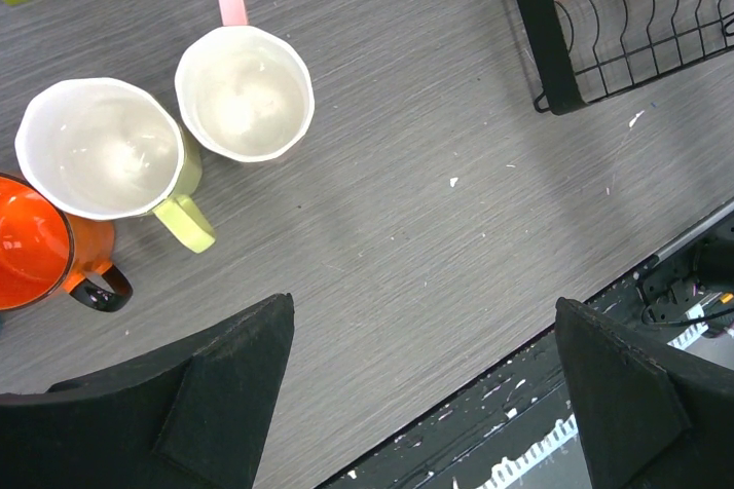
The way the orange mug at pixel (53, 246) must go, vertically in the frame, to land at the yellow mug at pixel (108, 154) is up.
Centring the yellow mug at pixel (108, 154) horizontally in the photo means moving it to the right.
